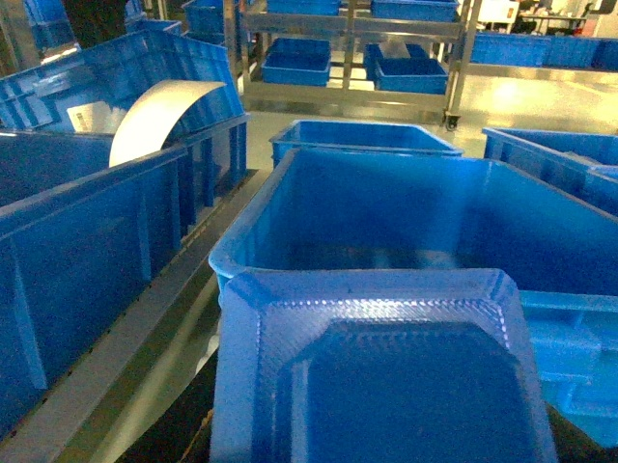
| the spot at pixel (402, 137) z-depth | 98.9 centimeters |
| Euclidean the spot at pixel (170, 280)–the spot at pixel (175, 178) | 15.2 centimeters |
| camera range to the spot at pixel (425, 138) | 84.8 centimeters |
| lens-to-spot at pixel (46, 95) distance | 60.5 centimeters |
